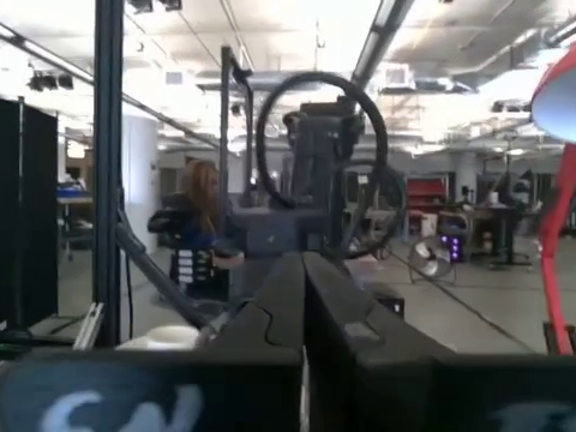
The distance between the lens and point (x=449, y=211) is 4.927 m.
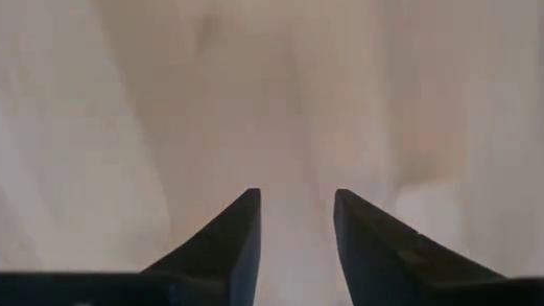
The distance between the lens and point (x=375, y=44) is 0.168 m.
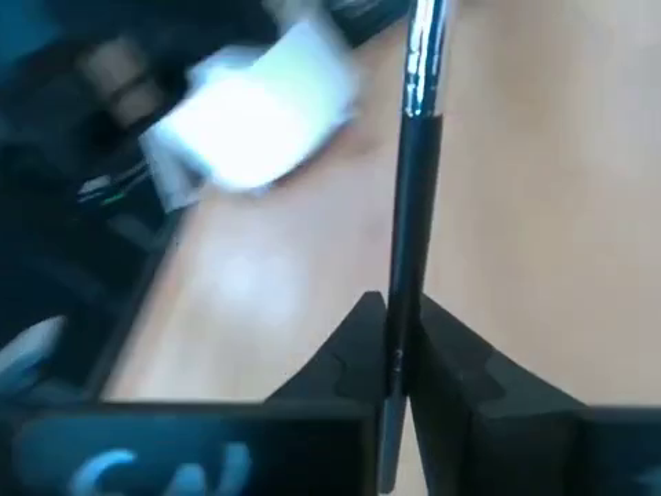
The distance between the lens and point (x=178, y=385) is 0.257 m.
